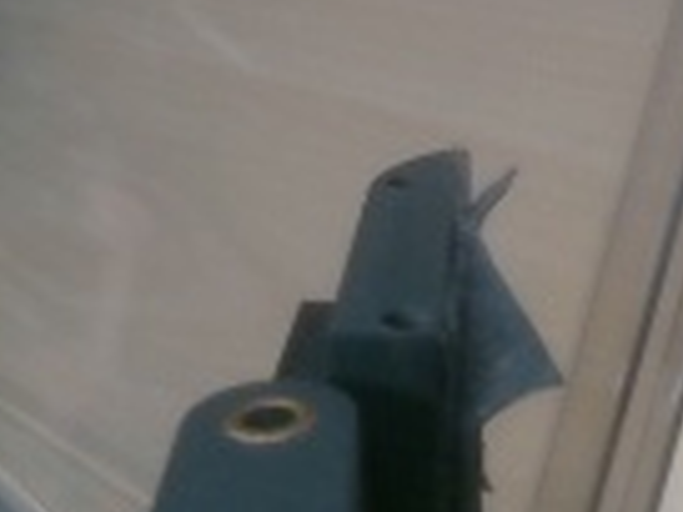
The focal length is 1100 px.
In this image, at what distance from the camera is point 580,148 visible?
7.35 inches

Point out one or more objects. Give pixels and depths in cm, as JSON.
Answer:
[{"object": "lid", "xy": [263, 22], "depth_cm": 25.7}]

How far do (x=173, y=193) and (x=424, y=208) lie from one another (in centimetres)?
15.2

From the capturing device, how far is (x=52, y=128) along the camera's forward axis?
279 mm

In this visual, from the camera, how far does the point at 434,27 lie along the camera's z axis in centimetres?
22.5

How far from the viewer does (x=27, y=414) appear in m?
0.231

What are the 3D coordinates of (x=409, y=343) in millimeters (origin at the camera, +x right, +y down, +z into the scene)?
(5, 6, 76)

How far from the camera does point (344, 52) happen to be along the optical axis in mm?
236

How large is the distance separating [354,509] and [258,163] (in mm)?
170

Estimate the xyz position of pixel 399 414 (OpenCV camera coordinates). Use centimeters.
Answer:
(0.4, 1.1, 7.7)

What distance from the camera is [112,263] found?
0.241m

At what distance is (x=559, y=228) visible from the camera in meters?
0.180

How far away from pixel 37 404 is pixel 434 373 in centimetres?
17.0

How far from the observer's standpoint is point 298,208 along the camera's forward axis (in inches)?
8.57
